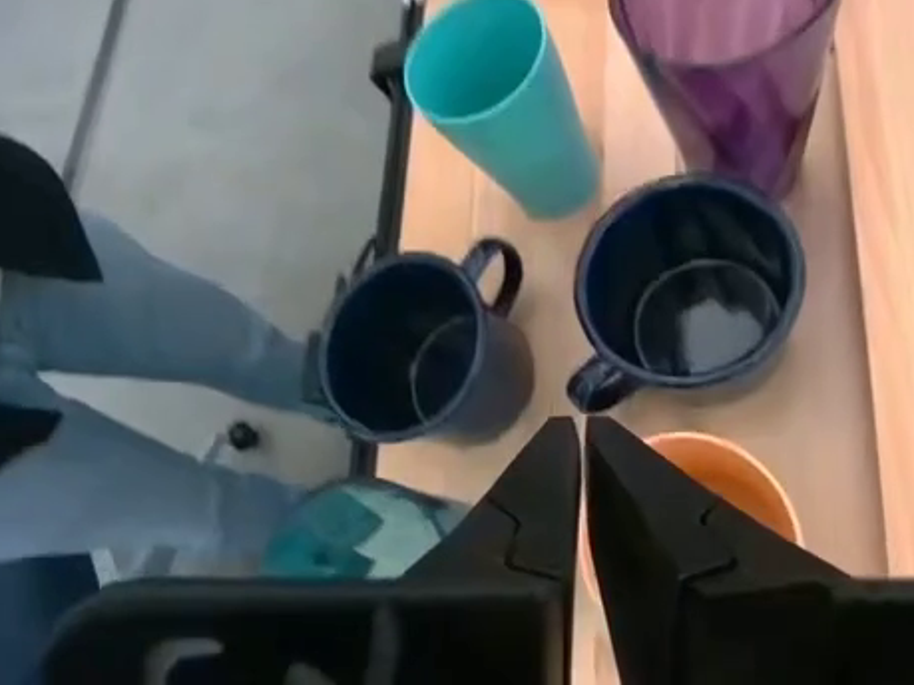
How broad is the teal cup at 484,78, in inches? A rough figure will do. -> 3 in
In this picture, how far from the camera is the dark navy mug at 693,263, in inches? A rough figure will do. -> 14 in
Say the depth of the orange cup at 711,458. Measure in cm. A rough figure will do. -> 23 cm
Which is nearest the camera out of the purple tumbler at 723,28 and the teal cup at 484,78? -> the purple tumbler
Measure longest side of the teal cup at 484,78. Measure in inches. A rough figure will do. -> 5 in
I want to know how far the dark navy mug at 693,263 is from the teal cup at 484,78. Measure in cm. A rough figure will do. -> 16 cm
